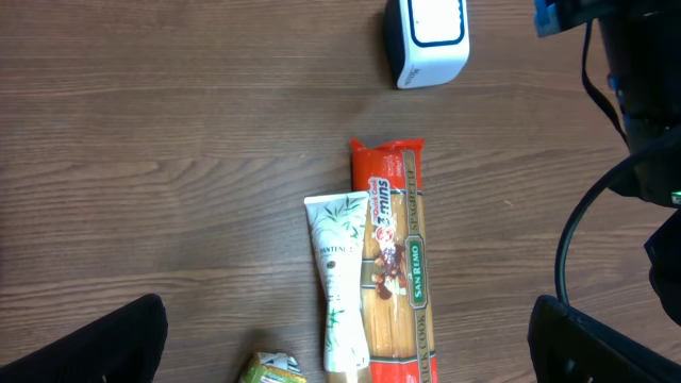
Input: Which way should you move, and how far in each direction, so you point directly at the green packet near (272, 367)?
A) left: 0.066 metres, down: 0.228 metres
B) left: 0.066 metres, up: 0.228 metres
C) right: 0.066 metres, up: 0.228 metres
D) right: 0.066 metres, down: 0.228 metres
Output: A
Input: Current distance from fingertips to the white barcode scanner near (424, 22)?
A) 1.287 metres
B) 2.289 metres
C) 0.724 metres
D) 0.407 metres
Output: D
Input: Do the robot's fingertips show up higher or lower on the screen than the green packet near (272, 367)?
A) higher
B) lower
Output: A
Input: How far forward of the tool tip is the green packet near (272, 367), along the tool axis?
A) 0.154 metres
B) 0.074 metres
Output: A
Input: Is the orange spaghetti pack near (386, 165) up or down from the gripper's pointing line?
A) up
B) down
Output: B
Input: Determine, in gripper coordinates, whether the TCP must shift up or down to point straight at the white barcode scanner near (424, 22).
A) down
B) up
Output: B
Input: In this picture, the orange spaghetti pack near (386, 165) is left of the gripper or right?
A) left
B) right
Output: B
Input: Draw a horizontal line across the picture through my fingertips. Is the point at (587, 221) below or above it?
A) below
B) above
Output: B
